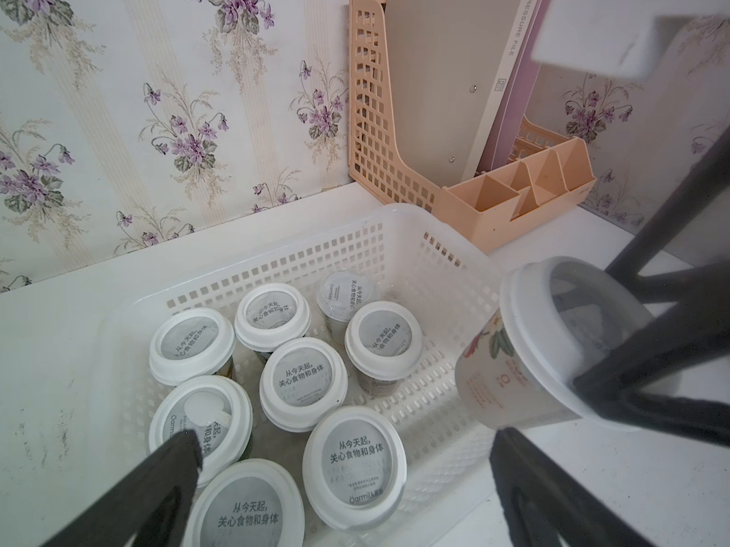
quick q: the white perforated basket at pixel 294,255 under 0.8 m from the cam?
Yes.
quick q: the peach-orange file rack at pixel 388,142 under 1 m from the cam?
Yes.
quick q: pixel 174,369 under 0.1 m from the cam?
No.
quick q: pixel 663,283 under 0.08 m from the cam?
No.
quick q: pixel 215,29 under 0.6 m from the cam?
Yes.
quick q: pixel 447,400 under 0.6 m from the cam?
Yes.
